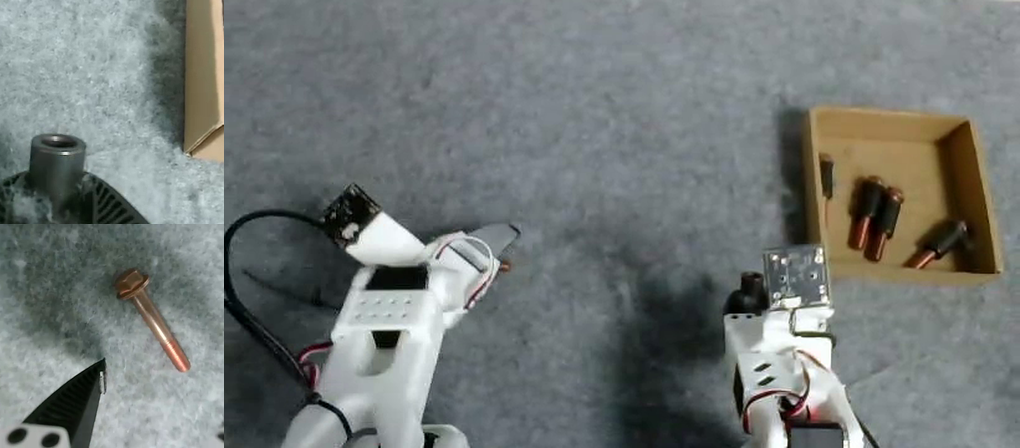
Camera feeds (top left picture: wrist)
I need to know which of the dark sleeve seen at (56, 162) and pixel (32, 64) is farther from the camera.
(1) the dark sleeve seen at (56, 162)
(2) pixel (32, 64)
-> 2
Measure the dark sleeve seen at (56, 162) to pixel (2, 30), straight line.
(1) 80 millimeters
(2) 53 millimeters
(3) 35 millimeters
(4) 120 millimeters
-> 4
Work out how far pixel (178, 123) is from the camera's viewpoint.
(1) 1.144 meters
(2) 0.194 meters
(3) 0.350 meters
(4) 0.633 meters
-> 2
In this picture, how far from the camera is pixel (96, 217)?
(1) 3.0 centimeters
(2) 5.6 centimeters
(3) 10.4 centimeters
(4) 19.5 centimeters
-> 3
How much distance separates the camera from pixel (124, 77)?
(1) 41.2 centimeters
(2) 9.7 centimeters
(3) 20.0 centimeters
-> 3
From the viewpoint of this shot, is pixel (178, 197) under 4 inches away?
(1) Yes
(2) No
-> 2
